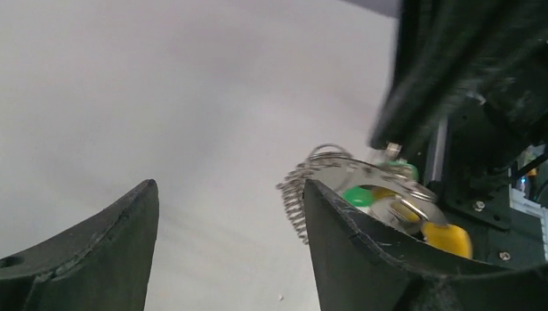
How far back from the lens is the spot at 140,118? 0.421 meters.
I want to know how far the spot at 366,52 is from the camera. 0.582 meters.
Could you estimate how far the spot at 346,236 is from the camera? 0.096 meters.
